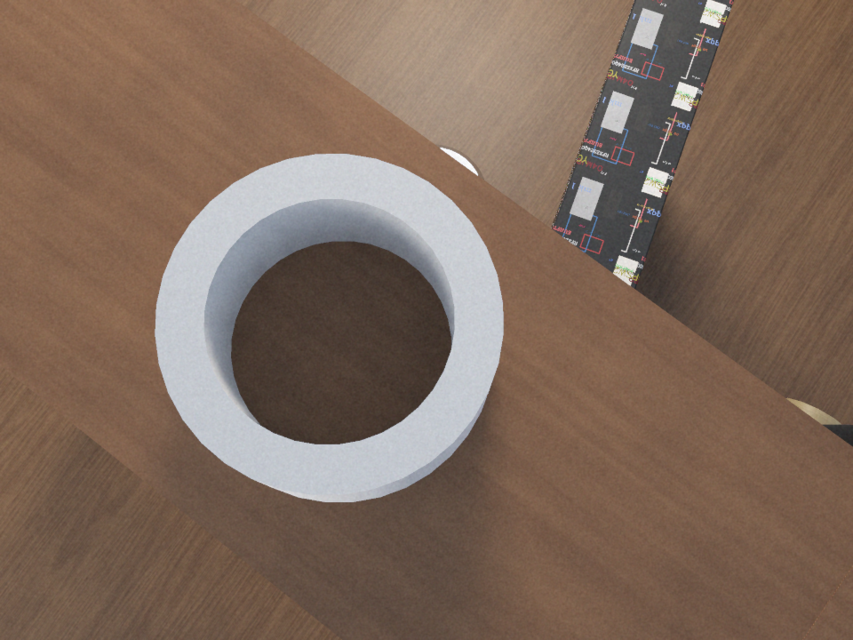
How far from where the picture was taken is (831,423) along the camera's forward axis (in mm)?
759

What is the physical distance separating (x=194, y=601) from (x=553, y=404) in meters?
0.552

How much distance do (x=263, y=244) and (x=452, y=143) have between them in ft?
1.901

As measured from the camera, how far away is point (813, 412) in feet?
2.499

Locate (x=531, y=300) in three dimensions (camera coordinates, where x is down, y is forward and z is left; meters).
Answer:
(-0.007, 0.393, -0.037)

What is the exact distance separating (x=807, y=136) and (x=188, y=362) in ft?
2.377

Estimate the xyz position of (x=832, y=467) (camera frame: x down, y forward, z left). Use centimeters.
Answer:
(4.9, 38.1, -13.6)

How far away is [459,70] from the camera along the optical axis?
3.097 feet

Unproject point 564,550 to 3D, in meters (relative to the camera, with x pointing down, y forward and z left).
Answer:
(0.076, 0.375, -0.046)

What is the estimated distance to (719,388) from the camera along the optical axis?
15.21 inches

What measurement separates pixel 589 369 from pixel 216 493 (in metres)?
0.133

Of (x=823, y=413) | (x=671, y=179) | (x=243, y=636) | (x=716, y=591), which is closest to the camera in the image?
(x=716, y=591)

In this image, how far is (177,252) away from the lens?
347 millimetres

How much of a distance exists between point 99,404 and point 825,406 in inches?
25.85

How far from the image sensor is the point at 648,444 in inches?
15.06

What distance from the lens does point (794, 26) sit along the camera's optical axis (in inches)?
37.46

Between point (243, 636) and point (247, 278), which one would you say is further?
point (243, 636)

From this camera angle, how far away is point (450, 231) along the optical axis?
0.348 m

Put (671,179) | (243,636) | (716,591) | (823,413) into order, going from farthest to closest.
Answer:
(243,636), (823,413), (671,179), (716,591)

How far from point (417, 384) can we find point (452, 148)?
535 mm

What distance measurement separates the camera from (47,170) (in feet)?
1.321

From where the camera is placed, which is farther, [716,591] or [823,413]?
[823,413]
